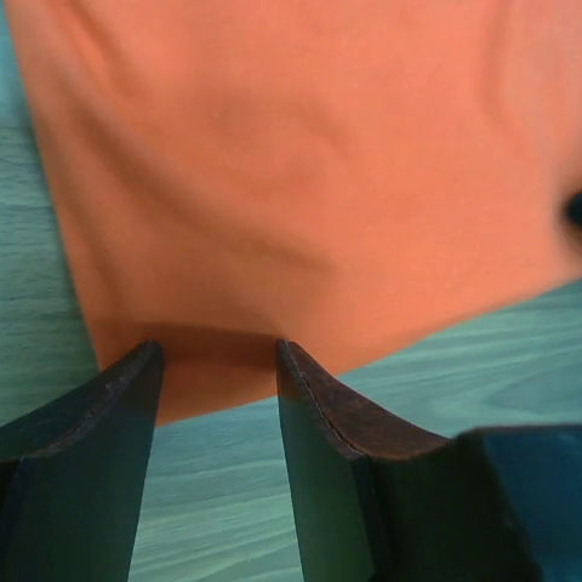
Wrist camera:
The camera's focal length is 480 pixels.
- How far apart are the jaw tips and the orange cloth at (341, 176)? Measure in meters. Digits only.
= 0.069
